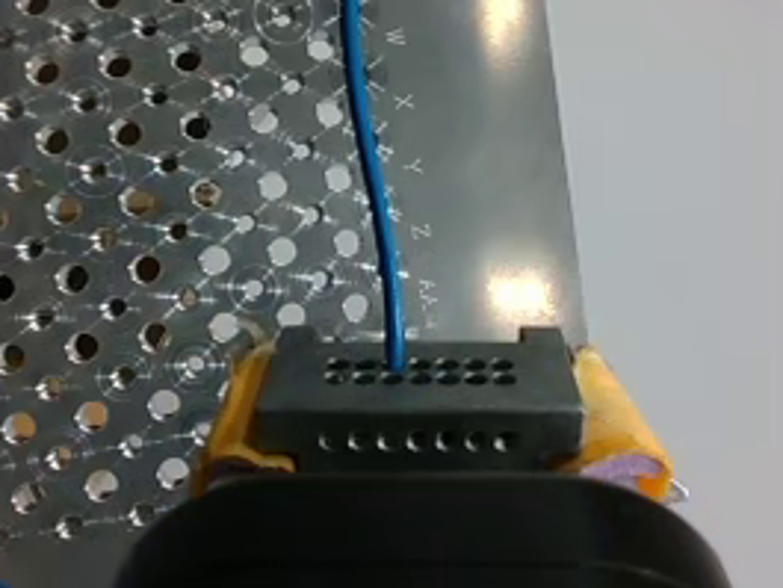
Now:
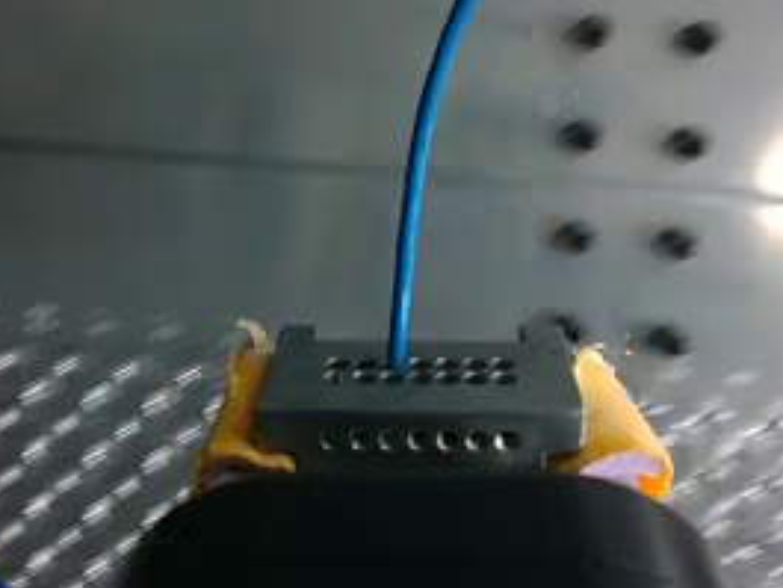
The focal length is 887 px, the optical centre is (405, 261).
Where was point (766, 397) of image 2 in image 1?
out of view
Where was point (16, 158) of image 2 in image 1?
out of view
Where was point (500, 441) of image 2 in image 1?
moved
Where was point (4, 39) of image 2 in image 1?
out of view
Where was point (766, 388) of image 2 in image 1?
out of view
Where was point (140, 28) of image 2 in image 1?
out of view
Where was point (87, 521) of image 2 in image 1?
out of view
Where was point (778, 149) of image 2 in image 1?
out of view
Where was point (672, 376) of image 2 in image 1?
out of view
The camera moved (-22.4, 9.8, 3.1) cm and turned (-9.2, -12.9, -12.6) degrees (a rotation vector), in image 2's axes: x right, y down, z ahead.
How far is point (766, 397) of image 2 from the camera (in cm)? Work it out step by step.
Same point in image 1: out of view, so can't triangulate
Estimated depth ≈ 27.2 cm
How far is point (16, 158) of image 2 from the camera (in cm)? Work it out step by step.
Same point in image 1: out of view, so can't triangulate
Estimated depth ≈ 27.6 cm
